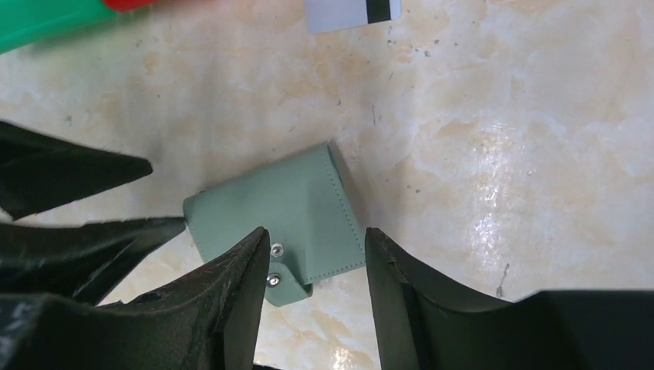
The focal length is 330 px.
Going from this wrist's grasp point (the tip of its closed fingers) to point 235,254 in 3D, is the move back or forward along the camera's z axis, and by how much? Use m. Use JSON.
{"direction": "back", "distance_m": 0.042}

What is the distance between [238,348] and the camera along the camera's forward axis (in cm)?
9.4

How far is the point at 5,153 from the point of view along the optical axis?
15.6 centimetres

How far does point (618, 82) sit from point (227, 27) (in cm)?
21.6

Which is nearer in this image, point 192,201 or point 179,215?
point 192,201

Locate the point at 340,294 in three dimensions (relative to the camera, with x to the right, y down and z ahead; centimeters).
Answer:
(0.9, 7.0, 21.7)

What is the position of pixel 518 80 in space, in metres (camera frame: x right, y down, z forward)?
(0.100, -0.056, 0.173)

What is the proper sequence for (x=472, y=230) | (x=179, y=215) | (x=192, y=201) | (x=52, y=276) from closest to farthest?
(x=52, y=276) → (x=472, y=230) → (x=192, y=201) → (x=179, y=215)

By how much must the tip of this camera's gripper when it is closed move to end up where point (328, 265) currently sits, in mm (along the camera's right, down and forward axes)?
(4, 25, 45)

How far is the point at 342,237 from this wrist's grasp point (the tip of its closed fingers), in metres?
0.04

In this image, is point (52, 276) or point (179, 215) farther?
point (179, 215)

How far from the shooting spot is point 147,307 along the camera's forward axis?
6.2cm

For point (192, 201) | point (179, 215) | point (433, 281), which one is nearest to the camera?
point (433, 281)

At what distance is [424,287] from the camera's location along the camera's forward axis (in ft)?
0.27

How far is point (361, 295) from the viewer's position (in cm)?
21.4

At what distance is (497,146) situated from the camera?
0.591ft

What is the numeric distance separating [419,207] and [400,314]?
0.12m

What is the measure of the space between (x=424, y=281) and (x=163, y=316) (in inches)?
2.40

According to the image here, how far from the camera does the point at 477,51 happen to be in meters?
0.17

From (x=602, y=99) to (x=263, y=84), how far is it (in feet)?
0.60

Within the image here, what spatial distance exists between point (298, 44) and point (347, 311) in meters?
0.17

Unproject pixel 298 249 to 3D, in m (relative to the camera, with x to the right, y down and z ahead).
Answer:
(-0.017, 0.037, 0.197)

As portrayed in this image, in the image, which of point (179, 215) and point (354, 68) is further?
point (179, 215)

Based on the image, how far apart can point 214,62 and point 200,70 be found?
0.039ft

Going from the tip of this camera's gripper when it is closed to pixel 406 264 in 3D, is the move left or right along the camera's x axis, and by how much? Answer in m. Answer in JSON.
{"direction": "right", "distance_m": 0.028}

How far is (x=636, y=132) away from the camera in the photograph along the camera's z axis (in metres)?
0.16

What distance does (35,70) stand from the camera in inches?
9.70
